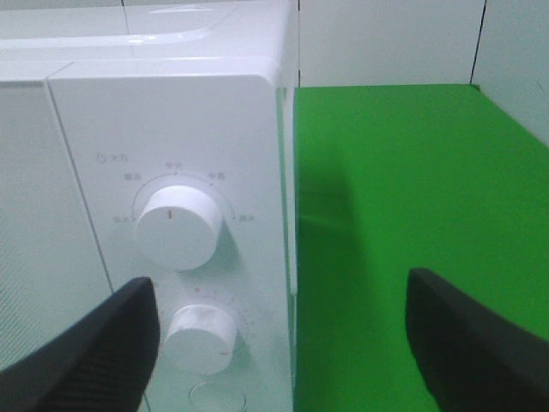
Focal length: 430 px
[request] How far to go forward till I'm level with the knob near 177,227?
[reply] Around 6.9 cm.
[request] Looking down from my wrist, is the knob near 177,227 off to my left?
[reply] Yes.
